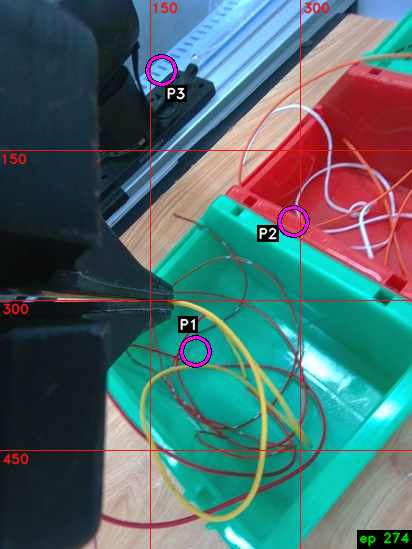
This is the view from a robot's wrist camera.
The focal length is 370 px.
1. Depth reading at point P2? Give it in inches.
7.5 in.
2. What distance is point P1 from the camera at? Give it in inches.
10.1 in.
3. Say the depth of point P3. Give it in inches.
17.4 in.
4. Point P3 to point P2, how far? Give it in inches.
13.4 in.
